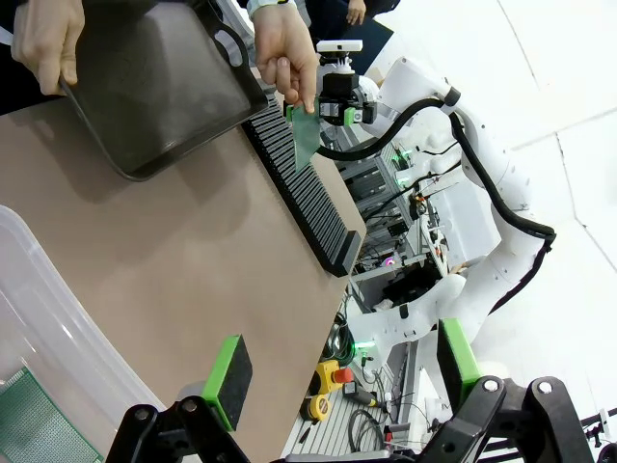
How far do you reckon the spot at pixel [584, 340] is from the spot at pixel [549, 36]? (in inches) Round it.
130 in
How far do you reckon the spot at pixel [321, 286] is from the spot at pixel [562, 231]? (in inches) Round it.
176 in
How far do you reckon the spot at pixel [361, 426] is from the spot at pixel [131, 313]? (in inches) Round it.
34 in
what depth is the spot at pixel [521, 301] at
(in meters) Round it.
3.30 m
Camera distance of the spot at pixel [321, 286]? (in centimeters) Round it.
77 cm
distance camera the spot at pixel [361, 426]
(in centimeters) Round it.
97 cm
